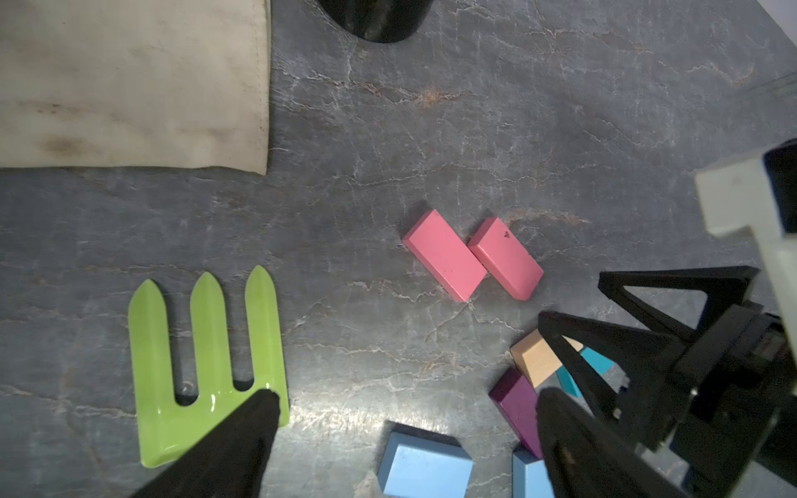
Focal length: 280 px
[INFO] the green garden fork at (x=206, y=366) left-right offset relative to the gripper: Left 10.6 cm.
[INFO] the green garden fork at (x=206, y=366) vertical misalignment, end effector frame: Down 3.6 cm.
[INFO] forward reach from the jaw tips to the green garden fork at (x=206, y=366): 4.5 cm.
